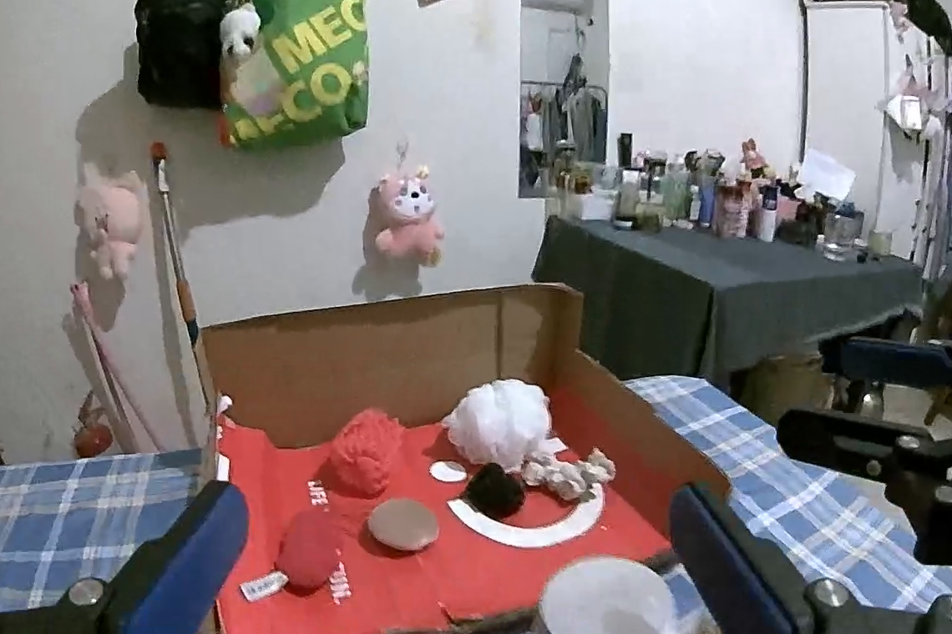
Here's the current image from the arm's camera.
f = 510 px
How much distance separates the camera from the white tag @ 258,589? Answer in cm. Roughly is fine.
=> 30 cm
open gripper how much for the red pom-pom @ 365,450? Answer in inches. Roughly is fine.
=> 2 in
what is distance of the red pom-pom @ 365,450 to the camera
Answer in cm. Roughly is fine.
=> 41 cm
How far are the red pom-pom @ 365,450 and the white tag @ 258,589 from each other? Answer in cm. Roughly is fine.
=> 15 cm
